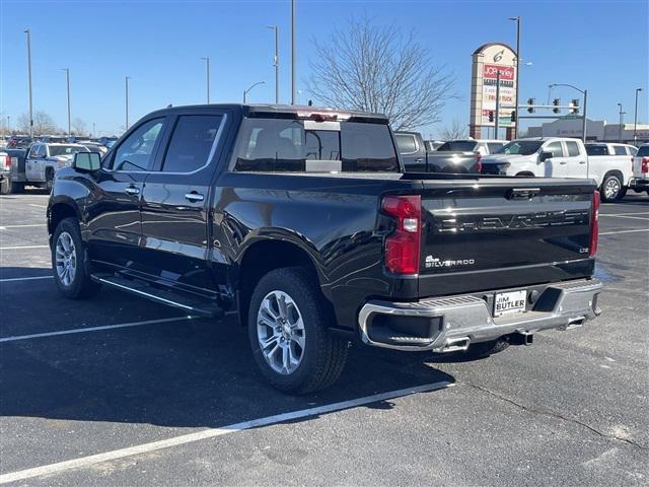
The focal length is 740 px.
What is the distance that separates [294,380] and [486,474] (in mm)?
1500

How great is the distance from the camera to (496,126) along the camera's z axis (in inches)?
1526

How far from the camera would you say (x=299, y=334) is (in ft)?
16.3

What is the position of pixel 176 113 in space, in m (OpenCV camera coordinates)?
(-1.27, -1.12, 6.38)

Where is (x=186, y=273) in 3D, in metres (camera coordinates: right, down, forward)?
(-1.13, 0.24, 6.04)

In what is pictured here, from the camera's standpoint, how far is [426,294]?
436cm

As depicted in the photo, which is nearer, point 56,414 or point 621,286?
point 56,414

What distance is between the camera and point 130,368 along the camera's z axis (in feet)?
18.3

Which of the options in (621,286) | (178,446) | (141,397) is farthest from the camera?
(621,286)

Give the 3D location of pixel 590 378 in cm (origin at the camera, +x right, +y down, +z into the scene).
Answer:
(199, 101, 555)

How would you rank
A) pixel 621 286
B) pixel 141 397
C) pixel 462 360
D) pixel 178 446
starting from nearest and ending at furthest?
1. pixel 178 446
2. pixel 141 397
3. pixel 462 360
4. pixel 621 286

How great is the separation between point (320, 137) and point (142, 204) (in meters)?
1.66

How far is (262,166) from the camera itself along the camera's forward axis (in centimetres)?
581

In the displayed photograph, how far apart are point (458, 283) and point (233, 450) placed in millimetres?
1650

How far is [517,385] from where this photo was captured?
538 cm

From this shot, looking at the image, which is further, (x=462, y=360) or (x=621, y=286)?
(x=621, y=286)

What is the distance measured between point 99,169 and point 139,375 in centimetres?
262

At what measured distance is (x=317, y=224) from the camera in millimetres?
4699

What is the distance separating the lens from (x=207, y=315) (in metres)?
5.60

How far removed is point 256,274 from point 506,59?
144 feet

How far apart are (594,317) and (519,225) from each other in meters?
1.02

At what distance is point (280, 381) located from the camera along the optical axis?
504cm

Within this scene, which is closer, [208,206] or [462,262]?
[462,262]
